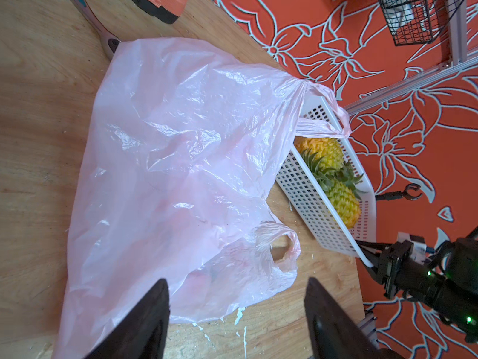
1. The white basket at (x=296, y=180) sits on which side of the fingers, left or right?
right
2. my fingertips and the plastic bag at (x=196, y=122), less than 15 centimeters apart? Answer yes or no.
no
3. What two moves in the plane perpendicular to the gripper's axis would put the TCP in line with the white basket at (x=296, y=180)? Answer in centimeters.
right by 12 centimeters, then down by 10 centimeters
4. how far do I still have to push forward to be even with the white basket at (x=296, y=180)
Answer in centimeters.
about 29 centimeters
